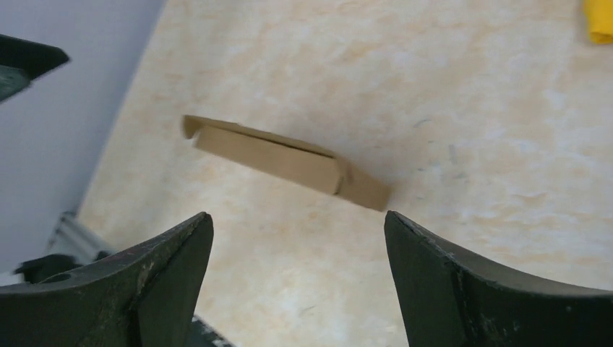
In the wrist camera image, does the plain brown corrugated-cardboard box @ [284, 157] need to be moved right or left to be at the yellow cloth @ [598, 32]?
=> right
To get the plain brown corrugated-cardboard box @ [284, 157] to the yellow cloth @ [598, 32], which way does it have to go in the frame: down or up?
=> up
